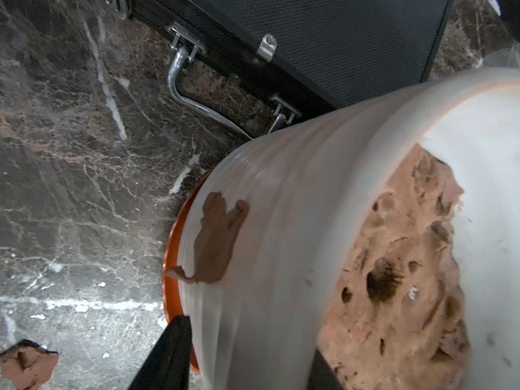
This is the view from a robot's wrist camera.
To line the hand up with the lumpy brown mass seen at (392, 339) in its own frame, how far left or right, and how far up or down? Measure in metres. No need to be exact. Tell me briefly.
Shift 0.08 m to the right and 0.04 m down.

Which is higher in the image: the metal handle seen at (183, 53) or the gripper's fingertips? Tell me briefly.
In the image, the metal handle seen at (183, 53) appears higher than the gripper's fingertips.

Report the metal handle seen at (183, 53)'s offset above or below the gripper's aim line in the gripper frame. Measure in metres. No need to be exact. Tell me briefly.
You'd move 0.08 m up.

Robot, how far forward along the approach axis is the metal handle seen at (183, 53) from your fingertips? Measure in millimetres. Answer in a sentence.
The remaining forward travel before the fingers are even with the metal handle seen at (183, 53) is 151 mm.

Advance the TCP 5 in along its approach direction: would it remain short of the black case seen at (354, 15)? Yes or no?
yes

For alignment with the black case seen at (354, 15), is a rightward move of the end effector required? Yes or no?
yes

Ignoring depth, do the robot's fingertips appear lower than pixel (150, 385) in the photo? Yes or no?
No.

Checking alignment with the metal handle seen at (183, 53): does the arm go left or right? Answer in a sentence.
Compared with the jaws, the metal handle seen at (183, 53) is off to the left.

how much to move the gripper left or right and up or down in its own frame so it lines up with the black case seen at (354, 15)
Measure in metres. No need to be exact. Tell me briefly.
Shift 0.09 m to the right and 0.10 m up.

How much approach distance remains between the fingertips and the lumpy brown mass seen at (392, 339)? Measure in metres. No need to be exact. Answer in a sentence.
The lumpy brown mass seen at (392, 339) lies ahead of the gripper tips, along the gripper axis, by 0.02 m.

